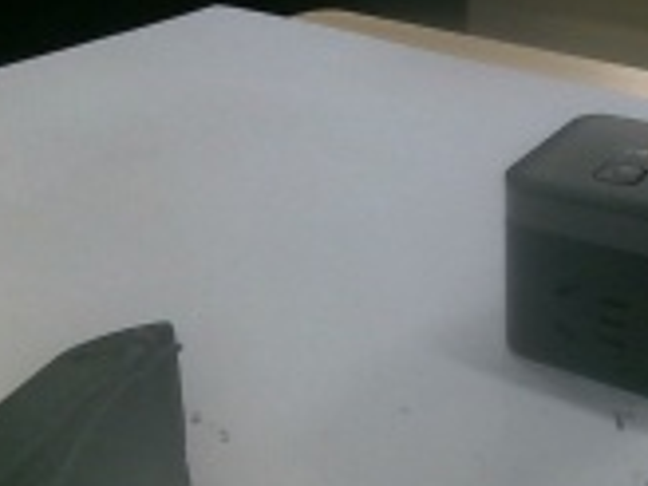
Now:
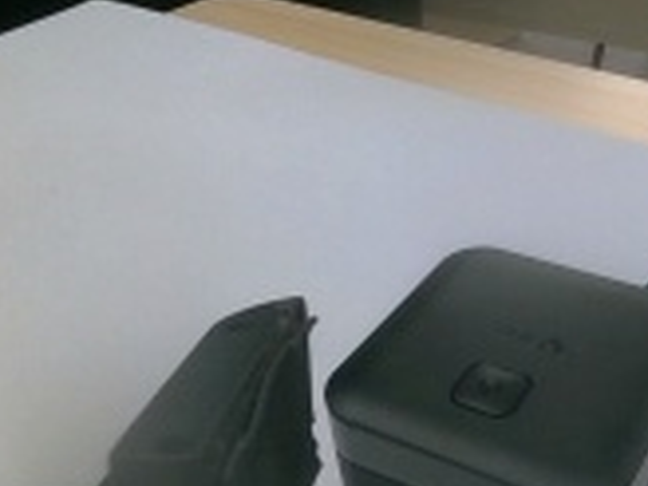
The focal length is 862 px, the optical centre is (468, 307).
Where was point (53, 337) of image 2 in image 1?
[238, 215]
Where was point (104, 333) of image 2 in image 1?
[278, 213]
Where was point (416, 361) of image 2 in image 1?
[566, 161]
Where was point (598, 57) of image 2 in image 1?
hidden
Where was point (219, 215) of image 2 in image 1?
[355, 145]
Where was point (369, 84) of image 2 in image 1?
[464, 66]
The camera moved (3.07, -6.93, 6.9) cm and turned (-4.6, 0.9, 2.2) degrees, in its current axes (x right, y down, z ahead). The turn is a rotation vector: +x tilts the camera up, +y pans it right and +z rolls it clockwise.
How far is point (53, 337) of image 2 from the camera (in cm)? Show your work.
Match in image 1: (238, 215)
Lens distortion: small
Corrected for the turn = (238, 215) rotated by (4.6, -0.9, -2.2) degrees = (216, 153)
Shift in y = 153 - 337 = -184 px
Pixels from centre = 153 - 307 = -154 px
Depth = (focal length · move down - pixels from centre · move ahead) / shift = (862 · (-6.93) - (-154) · 6.9) / (-184) = (-5973.66 - (-1062.6)) / (-184) = -4911.06 / (-184) = 26.7 cm
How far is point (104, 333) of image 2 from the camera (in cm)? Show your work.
Match in image 1: (278, 213)
Lens distortion: small
Corrected for the turn = (278, 213) rotated by (4.6, -0.9, -2.2) degrees = (257, 150)
Shift in y = 150 - 333 = -183 px
Pixels from centre = 150 - 307 = -157 px
Depth = (focal length · move down - pixels from centre · move ahead) / shift = (862 · (-6.93) - (-157) · 6.9) / (-183) = (-5973.66 - (-1083.3)) / (-183) = -4890.36 / (-183) = 26.7 cm
